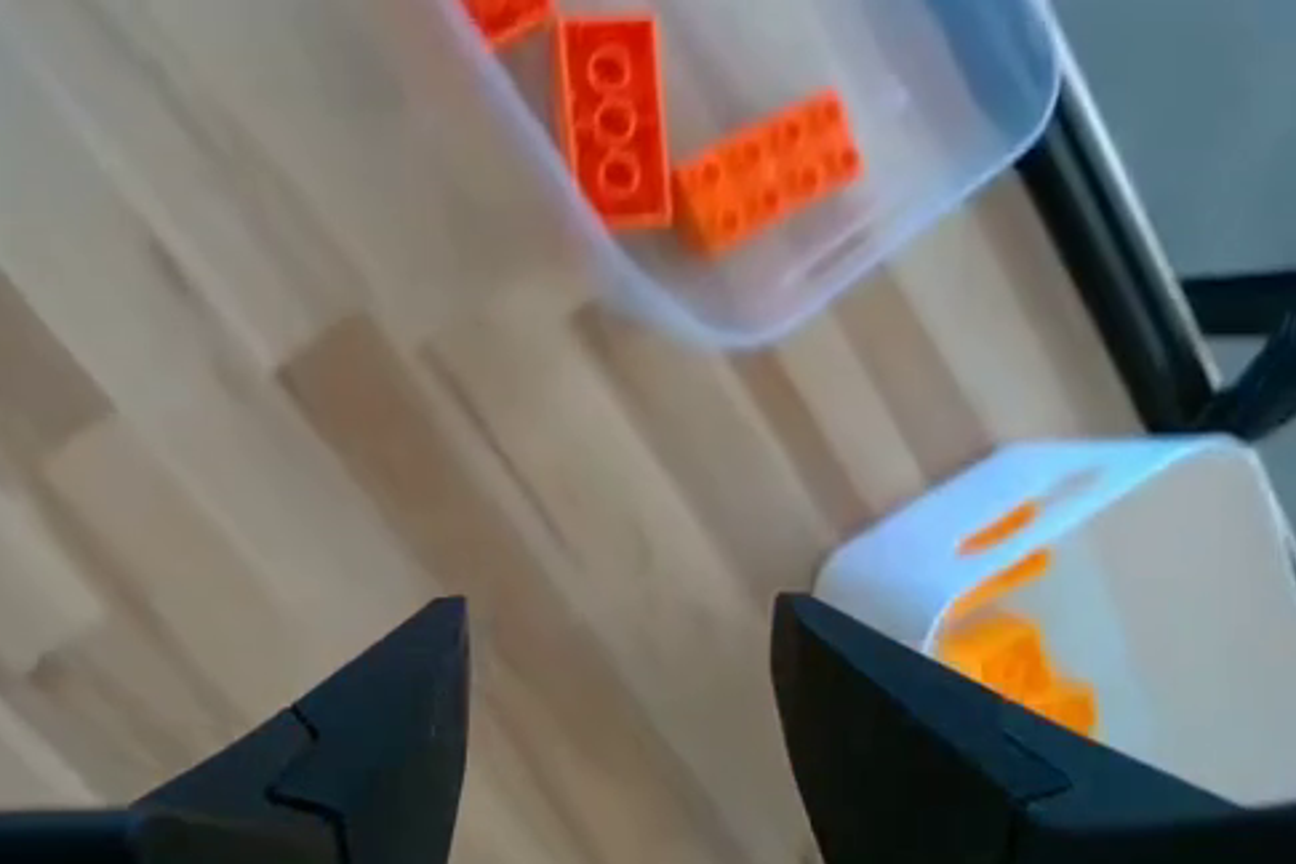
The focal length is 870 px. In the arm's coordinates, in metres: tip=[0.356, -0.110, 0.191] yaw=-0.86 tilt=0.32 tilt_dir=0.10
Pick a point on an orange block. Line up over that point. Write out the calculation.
Orange block: at (606, 44)
Spot straight below the gripper: (470, 477)
Error right in the image ≈ 0.040 m
Error up in the image ≈ 0.141 m
Image right, in the arm's axes = (cos(yaw), sin(yaw)) = (cos(-0.86), sin(-0.86)) = (0.652, -0.758)
Image up, in the arm's axes = (-sin(yaw), cos(yaw)) = (0.758, 0.652)
Move = error right · image right + error up · image up = 0.040 · (0.652, -0.758) + 0.141 · (0.758, 0.652) = (0.133, 0.062) m
Goal = tip + move = (0.356, -0.110) + (0.133, 0.062) = (0.489, -0.048) m
Distance to move = √(0.133² + 0.062²) = 0.147 m
Lined up already (within 0.02 m)? 0.147 ≥ 0.02, so no
